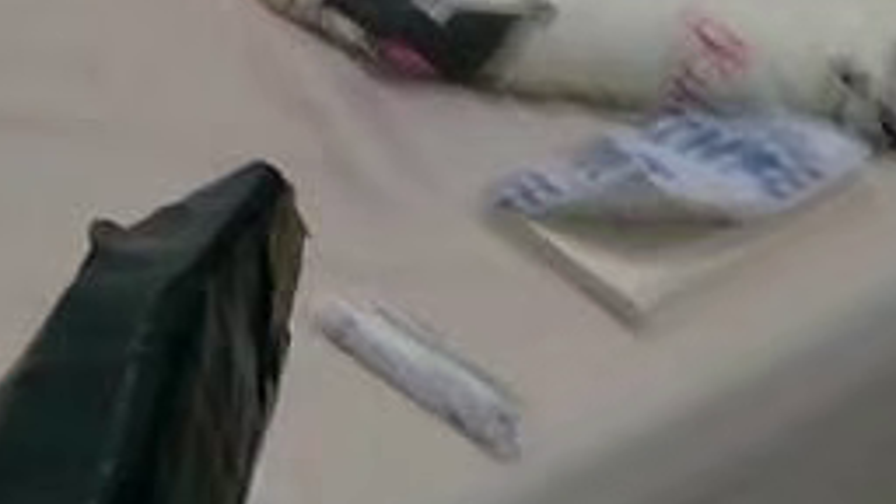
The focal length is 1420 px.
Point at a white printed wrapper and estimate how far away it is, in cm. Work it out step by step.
Position in the image: (680, 169)
Opposite edges: (540, 168), (859, 168)
Apparent size = 859 - 540 = 319 px
Real size ≈ 20.0 cm
Distance = focal length × real size / apparent size = 1420 × 20.0 / 319 = 89.0 cm
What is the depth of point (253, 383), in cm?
9.7
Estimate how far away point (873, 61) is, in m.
0.92
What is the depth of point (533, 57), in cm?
97.0
